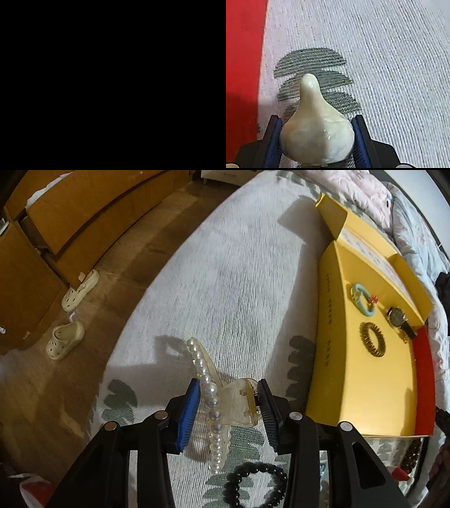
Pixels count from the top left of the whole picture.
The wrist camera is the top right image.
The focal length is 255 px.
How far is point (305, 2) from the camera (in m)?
0.184
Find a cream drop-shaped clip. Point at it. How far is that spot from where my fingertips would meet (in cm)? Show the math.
Where the fingertips would meet: at (318, 130), depth ~ 12.9 cm
Cream drop-shaped clip: at (316, 135), depth ~ 9.8 cm
Forward = object depth - fingertip depth = 9.8 - 12.9 = -3.1 cm
Right of the fingertips ~ -0.1 cm
Down from the fingertips ~ -0.7 cm
Straight-line distance = sqrt(forward**2 + right**2 + down**2) = sqrt((-3.1)**2 + (-0.1)**2 + (-0.7)**2) = 3.2 cm
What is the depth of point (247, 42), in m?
0.158
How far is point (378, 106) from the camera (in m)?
0.142
